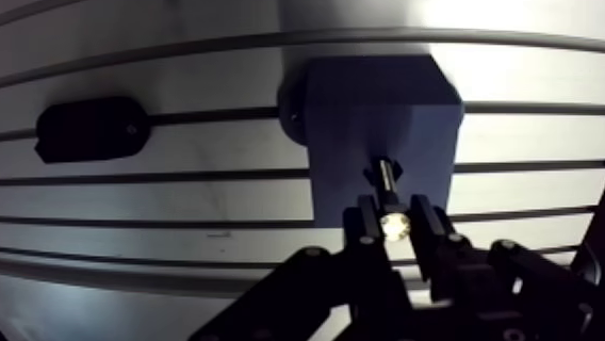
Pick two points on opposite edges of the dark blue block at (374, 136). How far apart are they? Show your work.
True size: about 7.4 cm
Opposite edges: (307, 145), (458, 126)
Size in the image = sqrt((458 - 307)^2 + (145 - 126)^2) = 152 px
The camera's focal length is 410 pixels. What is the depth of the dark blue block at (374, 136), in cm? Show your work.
Distance = focal length * true size / size in the image = 410 * 7.4 / 152 = 20.0 cm
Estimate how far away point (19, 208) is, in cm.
33.2
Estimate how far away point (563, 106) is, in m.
0.261
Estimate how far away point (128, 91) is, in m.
0.259
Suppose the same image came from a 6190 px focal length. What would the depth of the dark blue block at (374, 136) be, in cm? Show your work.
Distance = focal length * true size / size in the image = 6190 * 7.4 / 152 = 301.4 cm
